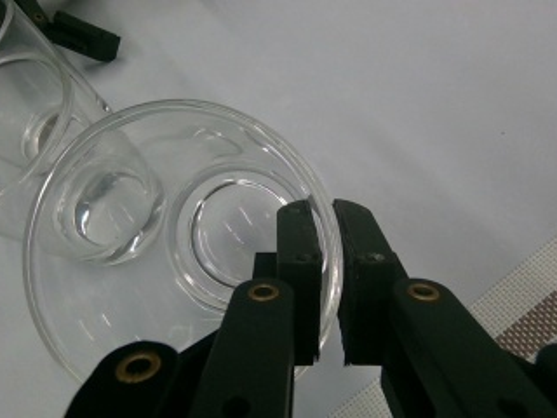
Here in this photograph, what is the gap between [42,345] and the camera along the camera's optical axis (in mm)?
202

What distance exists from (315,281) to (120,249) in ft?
0.488

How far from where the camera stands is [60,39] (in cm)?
25.6

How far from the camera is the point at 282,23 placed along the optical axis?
24.6cm

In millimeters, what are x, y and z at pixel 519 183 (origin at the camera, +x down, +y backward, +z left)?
(-11, -163, -107)

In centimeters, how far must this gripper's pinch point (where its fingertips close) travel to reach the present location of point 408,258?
7.0

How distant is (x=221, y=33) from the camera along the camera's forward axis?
25.8 cm

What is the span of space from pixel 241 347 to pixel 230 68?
0.215 meters

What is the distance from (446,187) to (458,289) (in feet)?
0.155

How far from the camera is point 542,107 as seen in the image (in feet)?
0.571

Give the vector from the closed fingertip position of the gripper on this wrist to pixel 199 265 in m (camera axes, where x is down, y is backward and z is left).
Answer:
(0.021, -0.074, 0.051)

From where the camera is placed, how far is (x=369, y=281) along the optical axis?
78mm

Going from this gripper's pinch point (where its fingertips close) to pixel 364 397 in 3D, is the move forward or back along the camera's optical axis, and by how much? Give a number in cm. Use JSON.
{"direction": "forward", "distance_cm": 3.5}

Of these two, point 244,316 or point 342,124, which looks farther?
point 342,124

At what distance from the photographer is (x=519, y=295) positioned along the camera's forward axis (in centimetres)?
14.6

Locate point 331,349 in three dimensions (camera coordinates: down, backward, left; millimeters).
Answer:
(59, -158, -22)

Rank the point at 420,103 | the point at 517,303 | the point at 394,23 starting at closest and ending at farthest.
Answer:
the point at 517,303 → the point at 420,103 → the point at 394,23

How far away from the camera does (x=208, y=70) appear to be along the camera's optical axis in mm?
247

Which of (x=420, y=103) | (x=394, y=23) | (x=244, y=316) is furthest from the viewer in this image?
(x=394, y=23)

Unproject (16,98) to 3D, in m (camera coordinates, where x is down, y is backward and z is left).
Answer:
(-0.060, -0.209, 0.142)

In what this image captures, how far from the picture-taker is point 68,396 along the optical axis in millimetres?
186

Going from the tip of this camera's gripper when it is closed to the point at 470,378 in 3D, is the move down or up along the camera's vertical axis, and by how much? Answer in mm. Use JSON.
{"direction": "down", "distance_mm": 17}

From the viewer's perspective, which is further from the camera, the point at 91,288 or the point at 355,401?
the point at 91,288

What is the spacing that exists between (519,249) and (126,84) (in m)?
0.256

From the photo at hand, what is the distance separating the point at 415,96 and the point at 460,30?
0.163 ft

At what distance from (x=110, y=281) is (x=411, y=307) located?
0.173m

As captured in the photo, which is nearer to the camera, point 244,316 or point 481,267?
point 244,316
